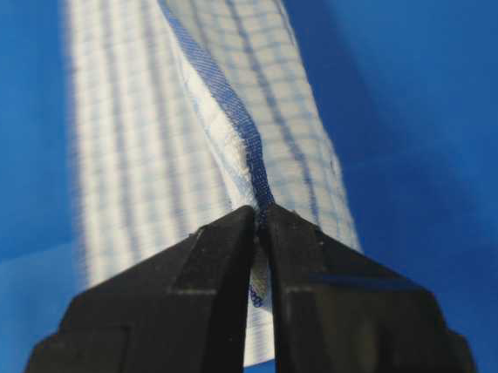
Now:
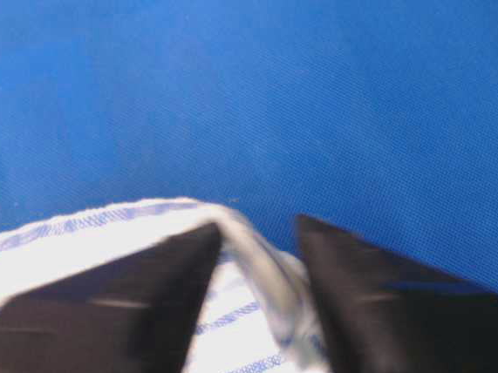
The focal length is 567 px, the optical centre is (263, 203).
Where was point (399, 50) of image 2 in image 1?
out of view
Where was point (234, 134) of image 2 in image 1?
out of view
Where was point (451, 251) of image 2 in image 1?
out of view
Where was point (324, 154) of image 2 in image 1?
out of view
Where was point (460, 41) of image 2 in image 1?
out of view
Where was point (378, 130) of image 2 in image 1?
out of view
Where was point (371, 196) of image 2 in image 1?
out of view
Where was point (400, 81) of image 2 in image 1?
out of view
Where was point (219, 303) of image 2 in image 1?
out of view
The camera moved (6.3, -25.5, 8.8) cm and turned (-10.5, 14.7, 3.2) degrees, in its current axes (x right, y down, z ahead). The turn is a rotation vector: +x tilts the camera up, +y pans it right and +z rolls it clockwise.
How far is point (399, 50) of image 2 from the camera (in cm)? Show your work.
In image 1: out of view, so can't triangulate
Depth by eye ≈ 25.4 cm
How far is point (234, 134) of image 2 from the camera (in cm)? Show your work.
In image 1: out of view, so can't triangulate
Depth by eye ≈ 24.4 cm
